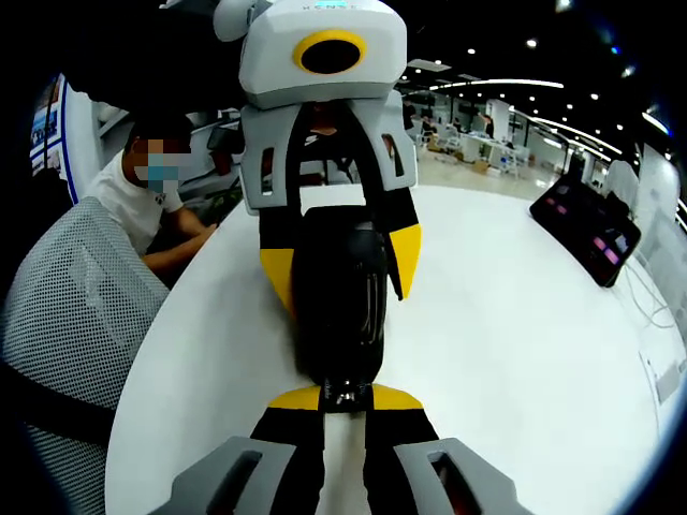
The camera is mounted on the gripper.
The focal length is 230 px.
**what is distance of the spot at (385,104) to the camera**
It's about 99 millimetres away.

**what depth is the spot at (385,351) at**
I'd estimate 148 millimetres.

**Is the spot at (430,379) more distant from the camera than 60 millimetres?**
yes

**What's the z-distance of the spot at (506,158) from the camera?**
Looks like 2982 millimetres.

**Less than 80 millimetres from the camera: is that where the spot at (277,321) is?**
no

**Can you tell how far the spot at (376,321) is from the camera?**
It's roughly 107 millimetres from the lens.

